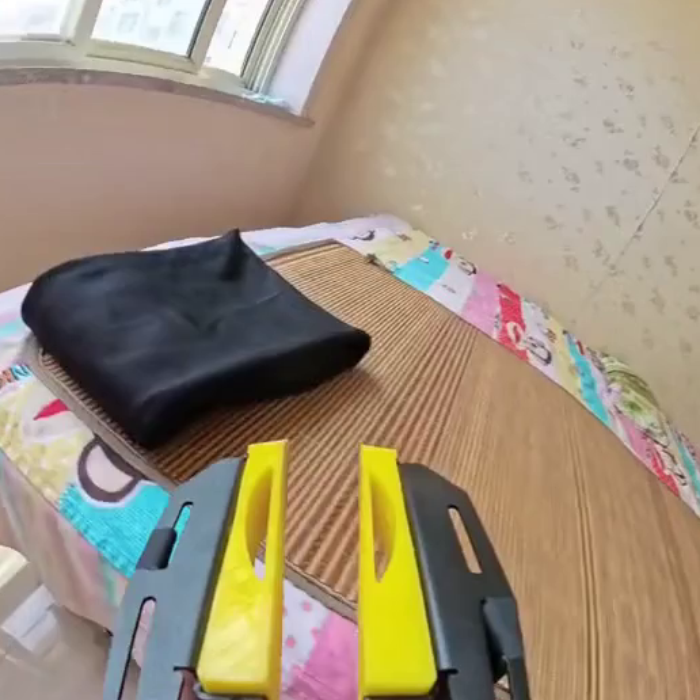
can see the black long pants = True
the surface at (x=527, y=265) vs the surface at (x=243, y=328) closest = The surface at (x=243, y=328)
the surface at (x=224, y=215) camera range = 157.3cm
bamboo mat position in the image = (x=510, y=470)
